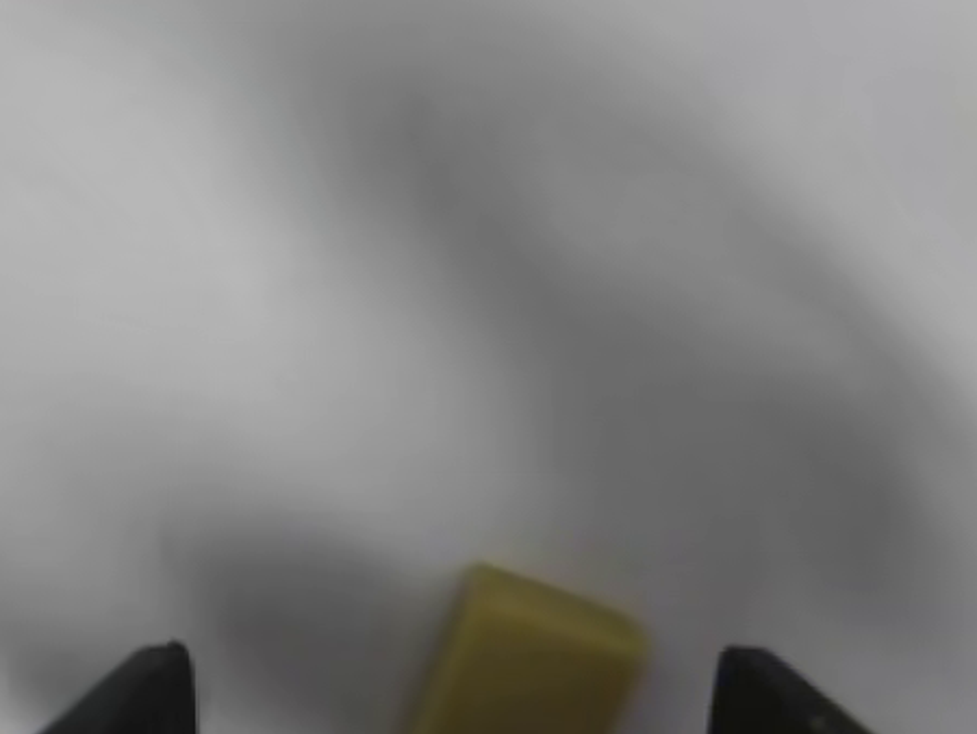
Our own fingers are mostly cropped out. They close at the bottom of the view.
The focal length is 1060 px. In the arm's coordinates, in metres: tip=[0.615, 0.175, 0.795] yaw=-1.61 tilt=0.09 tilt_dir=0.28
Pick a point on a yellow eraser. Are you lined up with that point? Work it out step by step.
Yellow eraser: pixel (513, 709)
Spot straight below the gripper: (446, 692)
Error right in the image ~ 0.008 m
Error up in the image ~ -0.002 m
Image right, in the arm's axes = (cos(yaw), sin(yaw)) = (cos(-1.61), sin(-1.61)) = (-0.039, -0.999)
Image up, in the arm's axes = (-sin(yaw), cos(yaw)) = (0.999, -0.039)
Move = error right * image right + error up * image up = 0.008 * (-0.039, -0.999) + (-0.002) * (0.999, -0.039) = (-0.002, -0.008) m
Goal = tip + move = (0.615, 0.175) + (-0.002, -0.008) = (0.613, 0.167) m
Distance to move = sqrt((-0.002)**2 + (-0.008)**2) = 0.008 m
Lined up (within 0.02 m)? 0.008 < 0.02, so yes
